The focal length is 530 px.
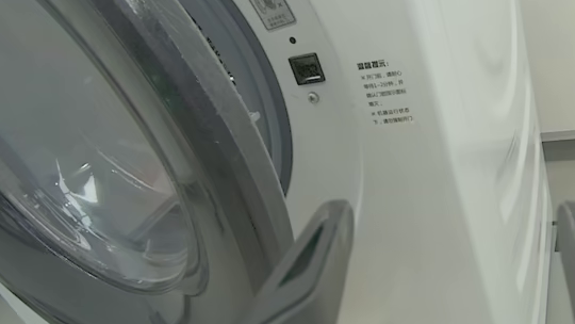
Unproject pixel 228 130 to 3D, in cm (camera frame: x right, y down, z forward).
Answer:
(-2.7, -1.5, 27.0)

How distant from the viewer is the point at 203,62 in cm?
26.5

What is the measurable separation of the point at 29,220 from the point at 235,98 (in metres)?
0.391

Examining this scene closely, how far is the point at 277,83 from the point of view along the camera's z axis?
0.408 m

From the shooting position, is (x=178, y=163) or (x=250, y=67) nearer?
(x=178, y=163)

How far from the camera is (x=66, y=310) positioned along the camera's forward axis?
1.900 ft

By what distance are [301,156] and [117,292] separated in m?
0.237

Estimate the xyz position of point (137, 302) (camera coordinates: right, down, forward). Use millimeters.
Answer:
(-134, 129, 526)

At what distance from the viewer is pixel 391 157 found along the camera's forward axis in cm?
37.4

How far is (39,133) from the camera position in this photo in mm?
579

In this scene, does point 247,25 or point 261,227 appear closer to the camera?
point 261,227

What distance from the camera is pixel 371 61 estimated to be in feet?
1.128

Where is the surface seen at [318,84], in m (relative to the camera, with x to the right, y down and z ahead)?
(0.023, -0.056, 0.392)

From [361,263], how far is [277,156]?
112 mm

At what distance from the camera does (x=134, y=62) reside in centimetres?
25.7

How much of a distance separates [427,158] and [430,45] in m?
0.078

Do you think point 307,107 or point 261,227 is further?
point 307,107

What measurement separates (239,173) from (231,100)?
0.035 meters

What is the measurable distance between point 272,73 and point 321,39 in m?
0.054

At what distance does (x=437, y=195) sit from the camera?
0.374 metres

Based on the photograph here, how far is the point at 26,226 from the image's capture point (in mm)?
583
